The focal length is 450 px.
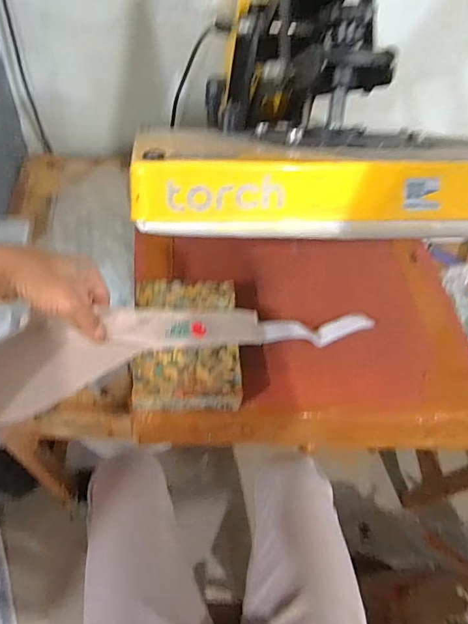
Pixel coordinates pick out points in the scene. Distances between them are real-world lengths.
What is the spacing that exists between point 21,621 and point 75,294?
106.4 cm

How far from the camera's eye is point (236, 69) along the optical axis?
0.617 metres

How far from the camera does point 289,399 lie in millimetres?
477

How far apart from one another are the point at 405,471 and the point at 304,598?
2.801 feet

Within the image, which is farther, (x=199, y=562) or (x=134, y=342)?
(x=199, y=562)

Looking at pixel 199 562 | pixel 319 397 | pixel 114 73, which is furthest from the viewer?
pixel 199 562

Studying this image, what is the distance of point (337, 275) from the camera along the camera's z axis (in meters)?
0.576

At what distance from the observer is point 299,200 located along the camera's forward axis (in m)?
0.265

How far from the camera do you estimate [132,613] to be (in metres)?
0.576

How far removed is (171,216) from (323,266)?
358 mm

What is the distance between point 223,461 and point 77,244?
83.5 centimetres

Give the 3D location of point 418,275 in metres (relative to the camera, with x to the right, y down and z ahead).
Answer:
(0.227, -0.047, 0.581)

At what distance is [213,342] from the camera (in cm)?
45.7

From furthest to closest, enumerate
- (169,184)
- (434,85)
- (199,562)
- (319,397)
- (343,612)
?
(199,562), (434,85), (343,612), (319,397), (169,184)

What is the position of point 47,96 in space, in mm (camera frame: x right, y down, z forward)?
(-318, -369, 721)

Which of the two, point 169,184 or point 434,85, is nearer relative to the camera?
point 169,184

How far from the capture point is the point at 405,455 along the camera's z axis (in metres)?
1.384

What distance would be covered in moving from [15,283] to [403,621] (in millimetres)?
940

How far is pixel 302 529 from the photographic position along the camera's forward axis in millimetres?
710

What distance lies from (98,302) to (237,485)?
38.74 inches

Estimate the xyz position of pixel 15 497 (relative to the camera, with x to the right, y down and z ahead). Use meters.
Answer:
(-0.576, 0.486, 1.141)

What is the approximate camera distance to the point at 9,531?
1117mm
